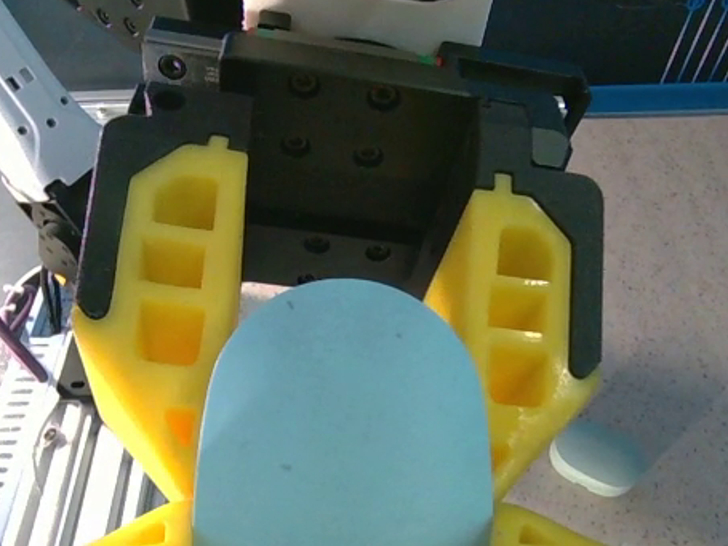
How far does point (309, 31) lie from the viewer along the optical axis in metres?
0.138

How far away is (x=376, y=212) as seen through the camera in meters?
0.154

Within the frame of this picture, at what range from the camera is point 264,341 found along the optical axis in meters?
0.088

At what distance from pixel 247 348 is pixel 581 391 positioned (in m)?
0.063

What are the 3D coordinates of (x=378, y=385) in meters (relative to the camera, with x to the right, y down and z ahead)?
(0.002, 0.016, 0.086)

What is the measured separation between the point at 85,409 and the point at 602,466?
377mm

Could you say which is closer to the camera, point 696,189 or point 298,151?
point 298,151

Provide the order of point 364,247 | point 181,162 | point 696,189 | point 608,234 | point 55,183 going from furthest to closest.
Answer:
point 696,189 > point 608,234 > point 55,183 > point 364,247 > point 181,162

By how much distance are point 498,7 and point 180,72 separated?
629 mm

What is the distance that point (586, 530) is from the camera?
411 millimetres

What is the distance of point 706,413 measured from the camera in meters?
0.468

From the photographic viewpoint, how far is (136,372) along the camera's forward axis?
0.098m

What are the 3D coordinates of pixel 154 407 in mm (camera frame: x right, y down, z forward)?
(-33, 21, 97)

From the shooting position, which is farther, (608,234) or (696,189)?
(696,189)

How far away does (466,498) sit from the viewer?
0.268ft

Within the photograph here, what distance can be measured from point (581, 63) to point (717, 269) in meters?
0.304

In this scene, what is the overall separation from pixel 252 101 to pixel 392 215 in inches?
1.84

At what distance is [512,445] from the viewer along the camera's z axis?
104mm

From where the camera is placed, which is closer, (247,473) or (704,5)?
(247,473)

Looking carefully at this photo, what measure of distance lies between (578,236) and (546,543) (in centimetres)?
6.4

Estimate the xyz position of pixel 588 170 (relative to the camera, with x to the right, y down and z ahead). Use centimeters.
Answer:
(22.5, -10.2, 64.9)

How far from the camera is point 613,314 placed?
52.9 cm

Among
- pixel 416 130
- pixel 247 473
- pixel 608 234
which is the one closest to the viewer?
pixel 247 473
